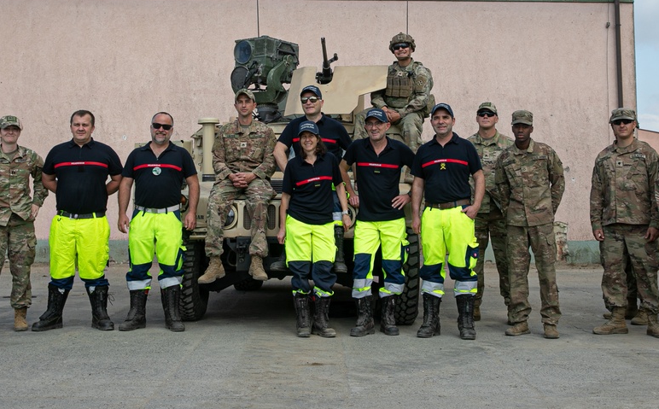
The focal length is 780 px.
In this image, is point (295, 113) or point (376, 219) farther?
point (295, 113)

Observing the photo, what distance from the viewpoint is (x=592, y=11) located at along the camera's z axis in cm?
1654

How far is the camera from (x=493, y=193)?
759 cm

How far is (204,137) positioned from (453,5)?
9.78m

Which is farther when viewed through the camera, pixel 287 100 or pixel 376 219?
pixel 287 100

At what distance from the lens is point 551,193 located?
7.23 meters

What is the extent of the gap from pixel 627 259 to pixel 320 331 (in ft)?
9.58

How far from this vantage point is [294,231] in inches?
267

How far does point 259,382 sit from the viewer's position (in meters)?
5.08

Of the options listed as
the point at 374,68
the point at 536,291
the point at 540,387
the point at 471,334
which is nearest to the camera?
the point at 540,387

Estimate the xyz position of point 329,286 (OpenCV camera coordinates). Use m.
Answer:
(0.00, 0.71, 6.84)

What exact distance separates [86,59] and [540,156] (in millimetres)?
11691

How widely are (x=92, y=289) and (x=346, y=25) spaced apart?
412 inches

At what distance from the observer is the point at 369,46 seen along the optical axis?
16.3 metres

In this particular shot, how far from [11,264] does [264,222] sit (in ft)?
7.82

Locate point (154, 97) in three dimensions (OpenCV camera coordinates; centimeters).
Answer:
(-363, -221, 1618)

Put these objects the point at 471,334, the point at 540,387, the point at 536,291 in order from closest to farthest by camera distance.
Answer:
the point at 540,387 → the point at 471,334 → the point at 536,291

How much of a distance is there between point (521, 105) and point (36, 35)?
1024 centimetres

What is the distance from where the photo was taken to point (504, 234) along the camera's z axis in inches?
303

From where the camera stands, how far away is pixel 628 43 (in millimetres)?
16532

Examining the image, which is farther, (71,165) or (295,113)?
(295,113)

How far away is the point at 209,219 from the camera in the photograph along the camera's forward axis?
7.00m

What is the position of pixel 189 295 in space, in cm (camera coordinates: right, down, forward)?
(-132, 86, 747)
